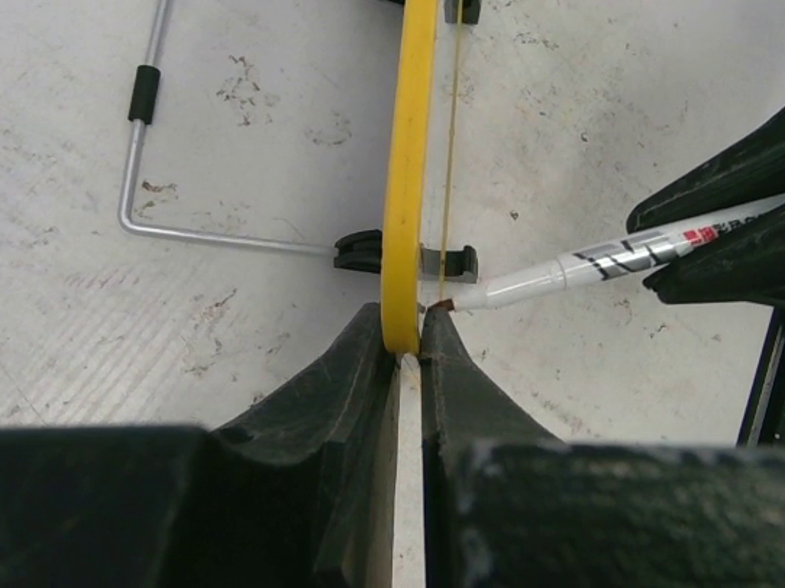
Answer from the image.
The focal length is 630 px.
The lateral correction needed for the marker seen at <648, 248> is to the right.
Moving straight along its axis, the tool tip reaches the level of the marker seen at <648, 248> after 0.022 meters.
